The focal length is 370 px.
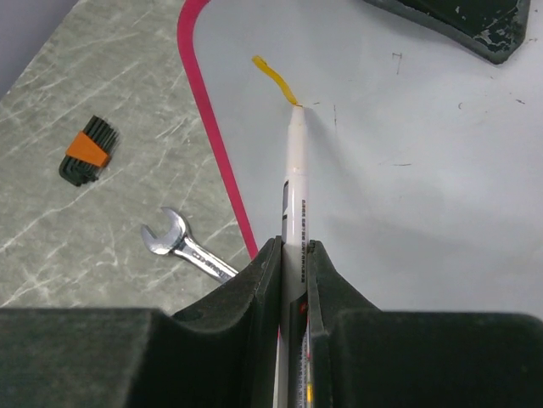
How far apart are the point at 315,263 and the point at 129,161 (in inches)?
14.04

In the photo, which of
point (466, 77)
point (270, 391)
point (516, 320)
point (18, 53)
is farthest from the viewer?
point (18, 53)

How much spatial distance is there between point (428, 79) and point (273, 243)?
0.291 ft

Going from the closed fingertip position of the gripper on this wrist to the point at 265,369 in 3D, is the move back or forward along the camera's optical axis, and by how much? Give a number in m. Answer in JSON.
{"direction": "back", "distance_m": 0.057}

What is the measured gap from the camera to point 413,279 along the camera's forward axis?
23.9 cm

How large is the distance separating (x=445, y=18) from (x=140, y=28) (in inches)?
16.97

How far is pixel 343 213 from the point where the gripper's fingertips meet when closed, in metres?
0.065

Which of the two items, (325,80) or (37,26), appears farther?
(37,26)

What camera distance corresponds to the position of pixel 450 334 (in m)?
0.031

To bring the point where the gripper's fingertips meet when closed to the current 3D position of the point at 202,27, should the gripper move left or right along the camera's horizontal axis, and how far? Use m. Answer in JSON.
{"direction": "left", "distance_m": 0.036}

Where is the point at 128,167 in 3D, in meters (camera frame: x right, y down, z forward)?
(-0.155, -0.040, 0.420)

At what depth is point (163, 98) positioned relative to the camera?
429mm

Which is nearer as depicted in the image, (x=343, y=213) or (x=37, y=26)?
(x=343, y=213)

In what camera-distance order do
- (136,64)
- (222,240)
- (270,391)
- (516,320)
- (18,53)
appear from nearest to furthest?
(516,320), (270,391), (222,240), (136,64), (18,53)

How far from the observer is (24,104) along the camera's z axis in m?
0.475

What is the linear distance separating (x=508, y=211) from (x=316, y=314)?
0.539 feet

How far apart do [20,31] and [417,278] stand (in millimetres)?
545

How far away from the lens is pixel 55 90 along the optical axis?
0.468 meters

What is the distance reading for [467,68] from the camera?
13.5cm

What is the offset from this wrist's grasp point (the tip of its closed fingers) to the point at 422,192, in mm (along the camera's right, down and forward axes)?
(69, -24, 36)

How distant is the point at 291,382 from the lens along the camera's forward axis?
10.7cm

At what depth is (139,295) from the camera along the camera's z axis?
386 millimetres

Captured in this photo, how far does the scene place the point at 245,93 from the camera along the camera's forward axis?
0.159 m

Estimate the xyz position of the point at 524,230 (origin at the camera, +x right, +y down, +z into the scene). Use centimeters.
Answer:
(14.6, 1.5, 19.7)

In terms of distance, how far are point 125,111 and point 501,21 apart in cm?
40.5

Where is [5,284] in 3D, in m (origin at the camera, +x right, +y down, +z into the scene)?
(-0.286, 0.087, 0.427)

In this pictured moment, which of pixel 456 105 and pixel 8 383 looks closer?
pixel 8 383
